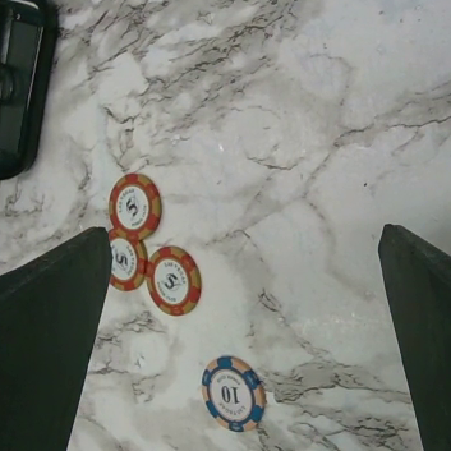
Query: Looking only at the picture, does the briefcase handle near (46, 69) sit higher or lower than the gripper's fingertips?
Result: higher
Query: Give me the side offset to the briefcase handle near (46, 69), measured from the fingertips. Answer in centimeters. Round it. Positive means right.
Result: -14
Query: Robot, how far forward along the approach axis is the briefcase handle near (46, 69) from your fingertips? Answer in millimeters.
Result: 191
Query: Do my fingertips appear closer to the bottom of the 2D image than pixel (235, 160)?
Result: yes
